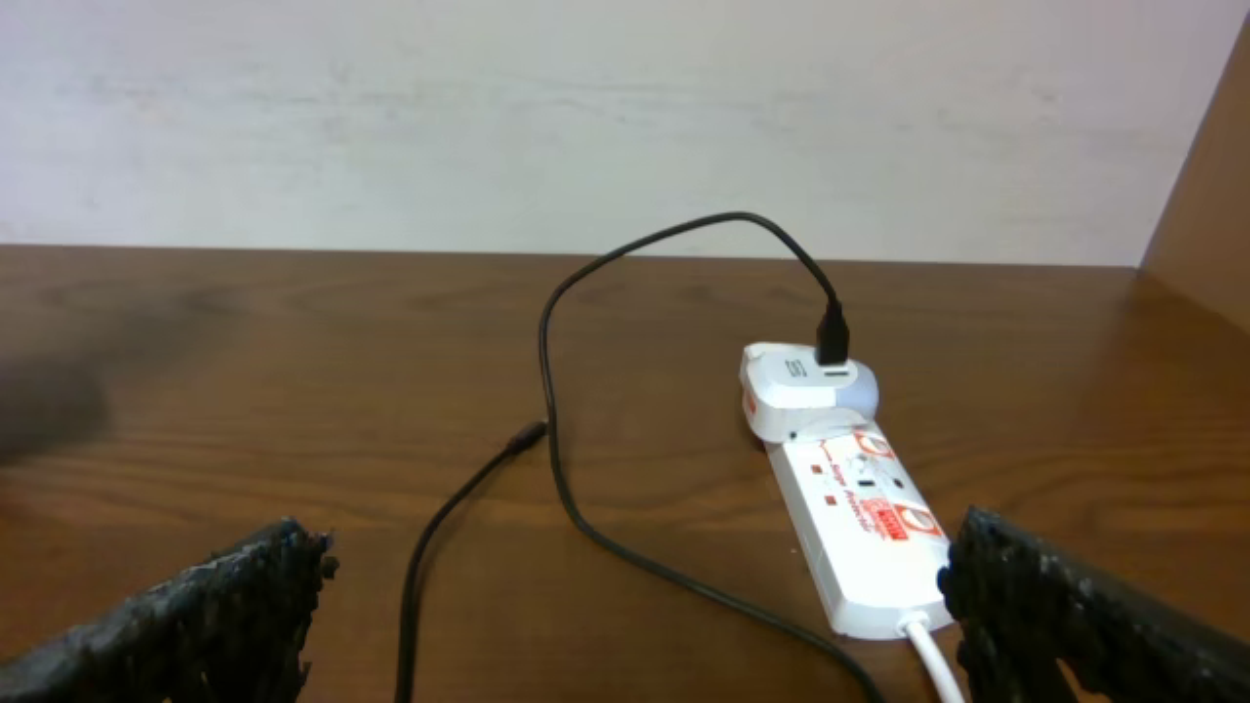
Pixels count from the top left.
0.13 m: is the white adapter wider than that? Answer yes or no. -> No.
